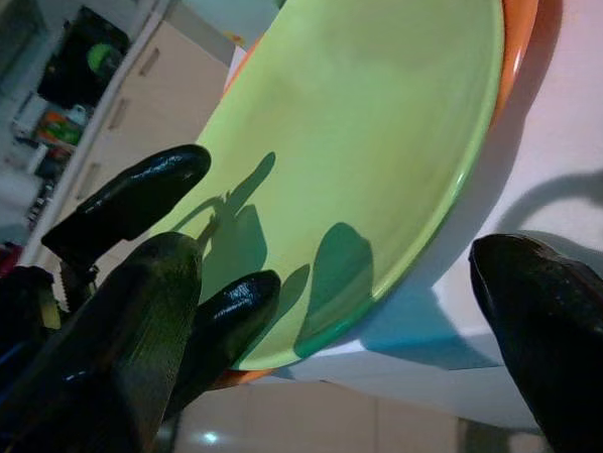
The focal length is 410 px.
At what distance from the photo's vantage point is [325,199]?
152 mm

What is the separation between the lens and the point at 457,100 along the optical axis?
111 mm

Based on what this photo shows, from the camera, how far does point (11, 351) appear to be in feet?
0.423

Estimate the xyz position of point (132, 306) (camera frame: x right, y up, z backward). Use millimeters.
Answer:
(-28, -13, -67)

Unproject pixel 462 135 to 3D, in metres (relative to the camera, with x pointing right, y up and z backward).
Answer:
(0.042, 0.024, -0.106)

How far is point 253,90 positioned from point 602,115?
0.201 m

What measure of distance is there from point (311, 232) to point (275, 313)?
0.033 meters

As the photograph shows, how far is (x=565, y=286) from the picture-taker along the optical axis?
7.0 centimetres

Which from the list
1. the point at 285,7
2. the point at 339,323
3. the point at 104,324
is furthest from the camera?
the point at 285,7

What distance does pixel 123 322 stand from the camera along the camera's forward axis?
0.210 ft

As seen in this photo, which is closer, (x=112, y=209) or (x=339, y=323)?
(x=339, y=323)

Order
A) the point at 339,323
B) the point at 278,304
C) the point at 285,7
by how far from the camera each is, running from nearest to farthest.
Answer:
the point at 339,323
the point at 278,304
the point at 285,7

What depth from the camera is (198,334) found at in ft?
0.408

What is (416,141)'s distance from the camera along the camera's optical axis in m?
0.120

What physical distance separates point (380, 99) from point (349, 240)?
57 millimetres

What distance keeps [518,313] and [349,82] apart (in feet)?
0.409

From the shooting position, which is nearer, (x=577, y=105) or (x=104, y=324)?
(x=104, y=324)

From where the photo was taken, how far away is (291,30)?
0.241 metres

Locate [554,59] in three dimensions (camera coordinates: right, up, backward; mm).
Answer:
(70, 47, -112)

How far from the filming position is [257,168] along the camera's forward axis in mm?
216

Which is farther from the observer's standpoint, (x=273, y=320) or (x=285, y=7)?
(x=285, y=7)

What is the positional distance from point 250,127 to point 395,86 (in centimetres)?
12.4

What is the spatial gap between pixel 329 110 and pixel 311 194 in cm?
4.2
